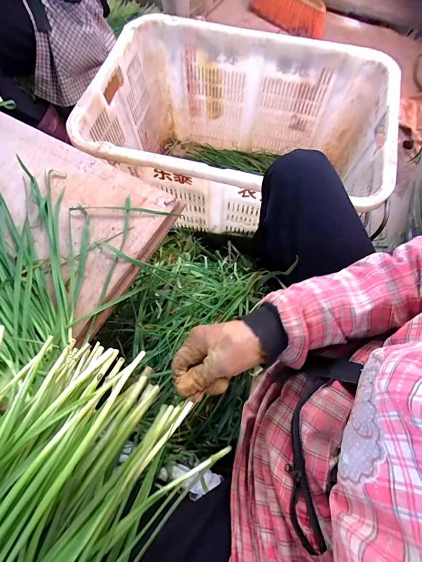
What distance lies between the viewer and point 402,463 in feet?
0.646

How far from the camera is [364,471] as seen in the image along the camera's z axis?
21.8cm

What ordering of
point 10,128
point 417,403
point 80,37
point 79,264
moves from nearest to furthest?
point 417,403 → point 79,264 → point 10,128 → point 80,37

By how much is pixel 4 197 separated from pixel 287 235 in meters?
0.481

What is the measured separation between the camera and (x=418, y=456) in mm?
185

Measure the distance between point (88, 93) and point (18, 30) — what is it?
239 millimetres

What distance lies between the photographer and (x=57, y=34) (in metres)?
0.736

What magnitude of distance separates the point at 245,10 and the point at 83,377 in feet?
5.833

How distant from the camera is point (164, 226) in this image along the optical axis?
1.608ft

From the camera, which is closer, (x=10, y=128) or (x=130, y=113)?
(x=10, y=128)

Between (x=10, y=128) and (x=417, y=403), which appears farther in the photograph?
(x=10, y=128)

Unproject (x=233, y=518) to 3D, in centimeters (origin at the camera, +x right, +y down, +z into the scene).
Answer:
(2.6, 27.5, 34.2)

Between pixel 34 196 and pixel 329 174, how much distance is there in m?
0.481

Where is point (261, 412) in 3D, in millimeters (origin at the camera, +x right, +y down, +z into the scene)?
(68, 178, 400)

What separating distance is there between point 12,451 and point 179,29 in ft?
3.105

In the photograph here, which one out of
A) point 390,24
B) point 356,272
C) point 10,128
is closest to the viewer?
point 356,272

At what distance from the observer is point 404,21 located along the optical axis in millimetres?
1298

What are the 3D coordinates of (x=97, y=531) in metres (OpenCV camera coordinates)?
(-0.079, 0.176, 0.207)

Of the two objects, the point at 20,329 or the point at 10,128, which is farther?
the point at 10,128

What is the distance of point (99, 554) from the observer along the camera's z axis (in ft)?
0.673

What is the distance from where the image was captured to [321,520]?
0.291 meters

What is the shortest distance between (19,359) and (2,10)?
78.5 centimetres

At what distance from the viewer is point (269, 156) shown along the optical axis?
3.268 ft
